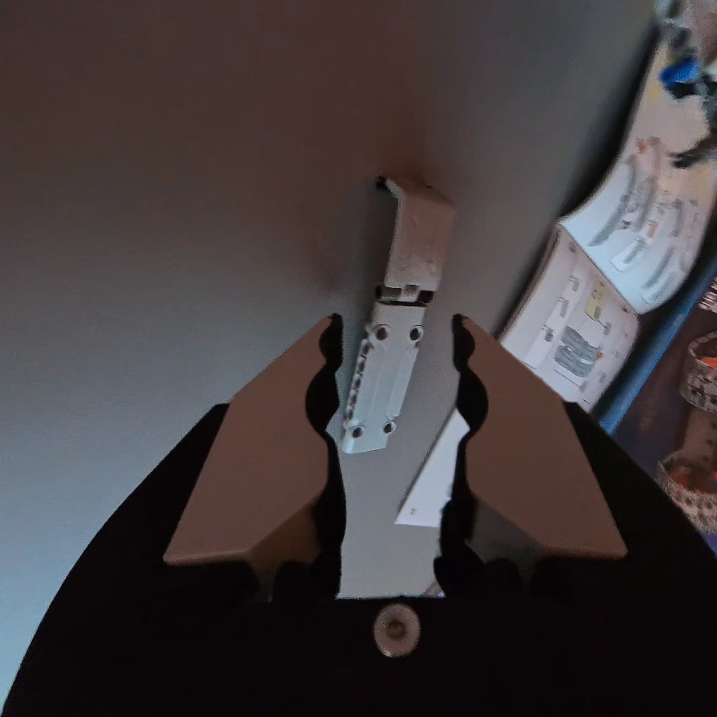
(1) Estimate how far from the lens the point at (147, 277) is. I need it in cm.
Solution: I'd say 13.2 cm.
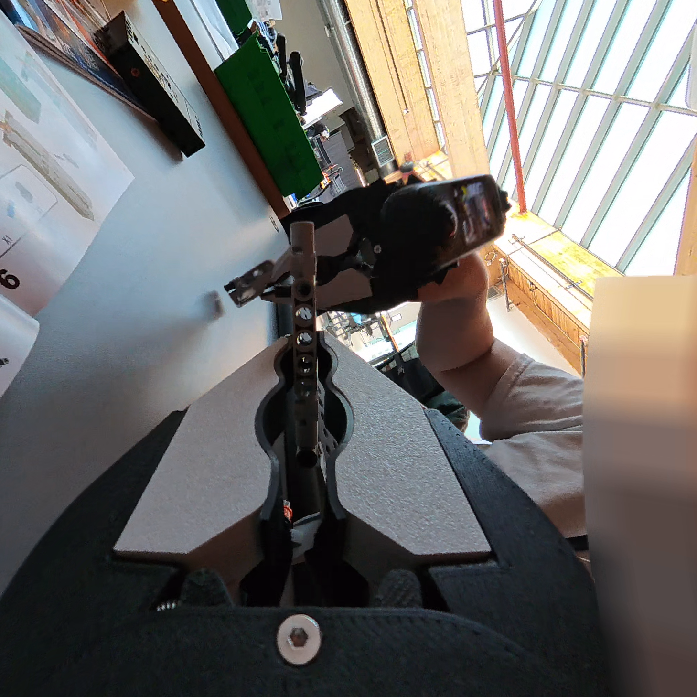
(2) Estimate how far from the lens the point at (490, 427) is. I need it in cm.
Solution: I'd say 48.3 cm.
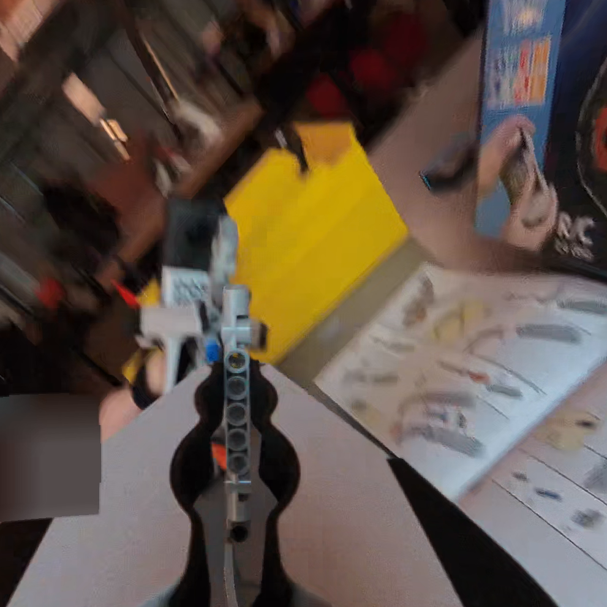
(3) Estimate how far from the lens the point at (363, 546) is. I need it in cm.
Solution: I'd say 7.2 cm.
